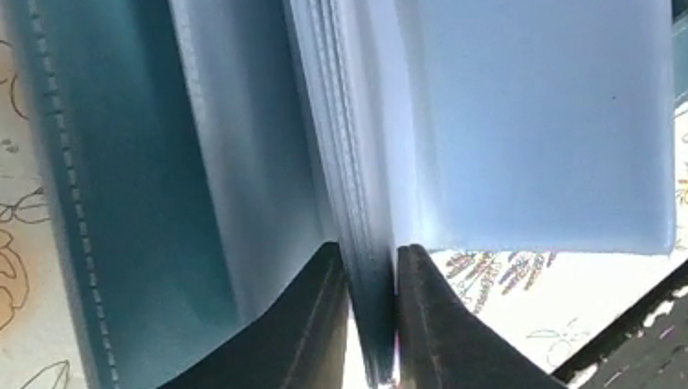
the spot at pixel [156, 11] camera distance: 12.9 centimeters.
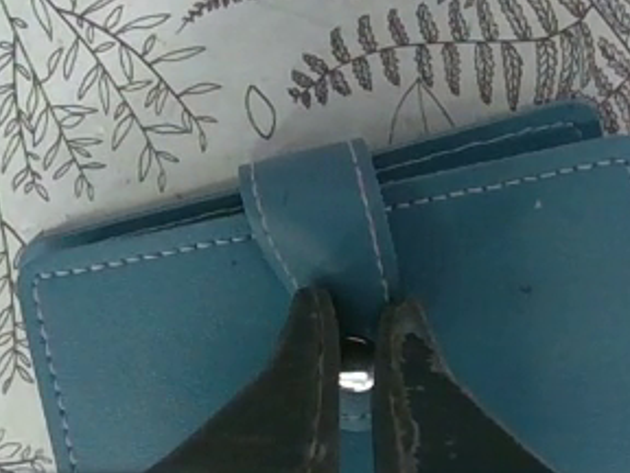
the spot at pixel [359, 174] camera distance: 14.6 centimeters.
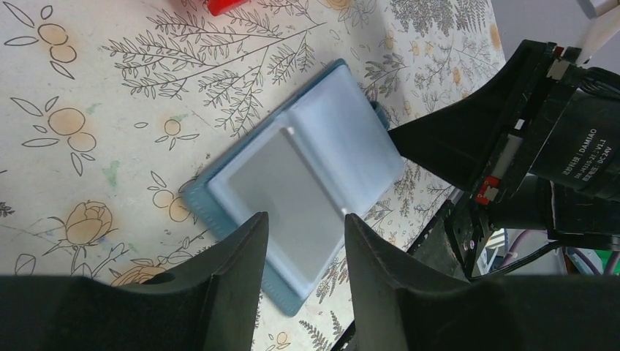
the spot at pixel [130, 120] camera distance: 14.8 centimeters.
